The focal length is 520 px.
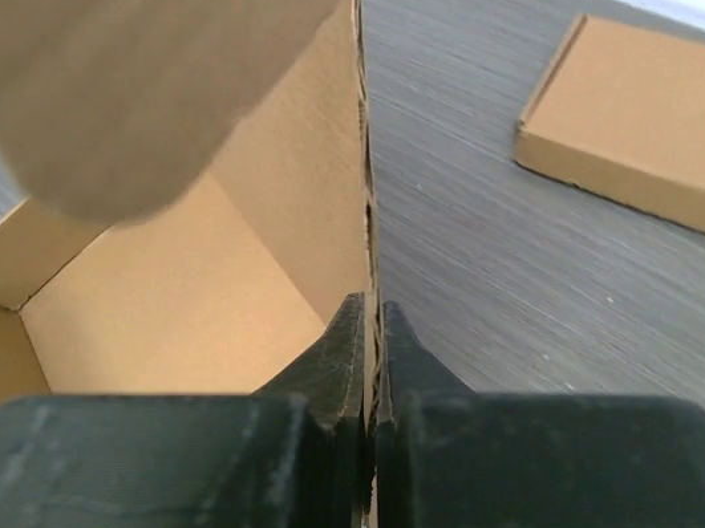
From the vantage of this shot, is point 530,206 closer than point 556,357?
No

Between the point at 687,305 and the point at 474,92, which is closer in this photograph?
the point at 687,305

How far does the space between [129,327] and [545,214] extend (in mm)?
297

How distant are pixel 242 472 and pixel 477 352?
30.5 cm

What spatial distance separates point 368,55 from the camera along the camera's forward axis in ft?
1.511

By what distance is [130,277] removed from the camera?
38.2 centimetres

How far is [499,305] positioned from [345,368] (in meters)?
0.259

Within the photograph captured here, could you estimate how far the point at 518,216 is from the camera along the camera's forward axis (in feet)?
1.183

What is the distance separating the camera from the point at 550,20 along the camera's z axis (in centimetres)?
44.3

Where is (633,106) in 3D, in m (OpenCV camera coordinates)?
(0.195, -0.109, 0.345)

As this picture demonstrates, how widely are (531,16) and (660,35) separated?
117 millimetres

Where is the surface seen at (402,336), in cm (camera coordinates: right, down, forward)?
(1.1, 1.5, 11.2)

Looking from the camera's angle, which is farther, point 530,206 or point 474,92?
point 474,92

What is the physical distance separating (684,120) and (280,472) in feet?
1.277

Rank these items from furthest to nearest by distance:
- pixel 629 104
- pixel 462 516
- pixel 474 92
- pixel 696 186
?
pixel 474 92 → pixel 629 104 → pixel 696 186 → pixel 462 516

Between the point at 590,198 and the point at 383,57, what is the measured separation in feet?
0.724

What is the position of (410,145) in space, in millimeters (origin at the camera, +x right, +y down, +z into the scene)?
(46, -94, 406)

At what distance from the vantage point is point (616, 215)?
347 mm

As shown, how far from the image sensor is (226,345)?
0.338 meters

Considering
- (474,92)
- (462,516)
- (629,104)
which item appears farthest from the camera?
(474,92)

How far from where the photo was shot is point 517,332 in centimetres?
32.4

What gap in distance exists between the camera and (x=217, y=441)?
3.4cm

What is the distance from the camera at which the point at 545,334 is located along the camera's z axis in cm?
32.0
